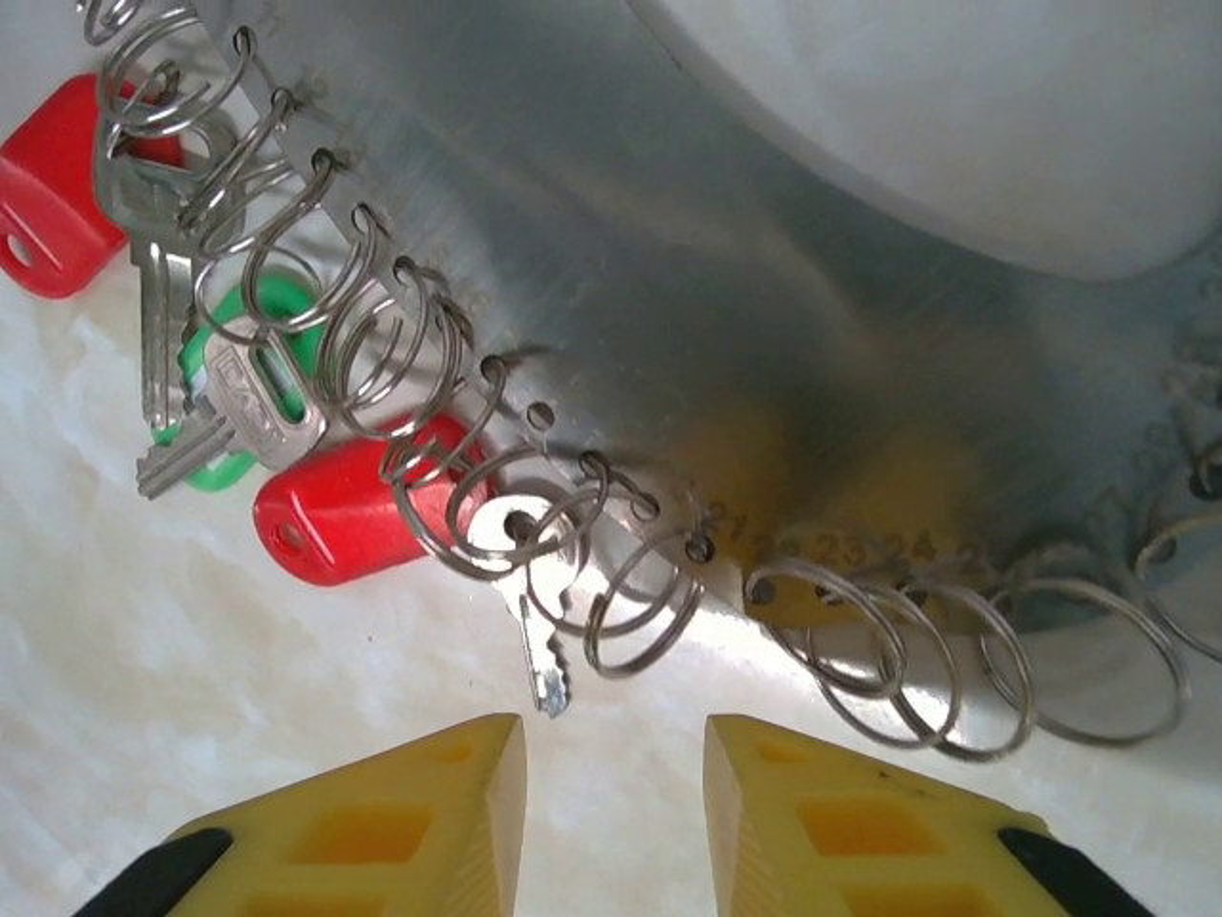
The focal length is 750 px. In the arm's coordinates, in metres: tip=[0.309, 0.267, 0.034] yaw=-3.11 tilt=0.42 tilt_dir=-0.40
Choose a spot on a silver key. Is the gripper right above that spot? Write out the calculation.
Silver key: pixel (554, 572)
Spot straight below the gripper: (673, 658)
Offset right in the picture ≈ -0.020 m
Offset up in the picture ≈ 0.012 m
Picture right, in the arm's axes = (cos(yaw), sin(yaw)) = (cos(-3.11), sin(-3.11)) = (-1.000, -0.032)
Picture up, in the arm's axes = (-sin(yaw), cos(yaw)) = (0.032, -1.000)
Move = offset right × picture right + offset up × picture up = -0.020 × (-1.000, -0.032) + 0.012 × (0.032, -1.000) = (0.020, -0.011) m
Target = tip + move = (0.309, 0.267) + (0.020, -0.011) = (0.329, 0.256) m
Length of the move = √(0.020² + (-0.011)²) = 0.023 m
Lined up (within 0.02 m)? 0.023 ≥ 0.02, so no
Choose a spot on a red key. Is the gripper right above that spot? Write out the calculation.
Red key: pixel (58, 239)
Spot straight below the gripper: (673, 658)
Offset right in the picture ≈ -0.108 m
Offset up in the picture ≈ 0.061 m
Picture right, in the arm's axes = (cos(yaw), sin(yaw)) = (cos(-3.11), sin(-3.11)) = (-1.000, -0.032)
Picture up, in the arm's axes = (-sin(yaw), cos(yaw)) = (0.032, -1.000)
Move = offset right × picture right + offset up × picture up = -0.108 × (-1.000, -0.032) + 0.061 × (0.032, -1.000) = (0.110, -0.058) m
Target = tip + move = (0.309, 0.267) + (0.110, -0.058) = (0.419, 0.209) m
Length of the move = √(0.110² + (-0.058)²) = 0.124 m
Lined up (within 0.02 m)? 0.124 ≥ 0.02, so no
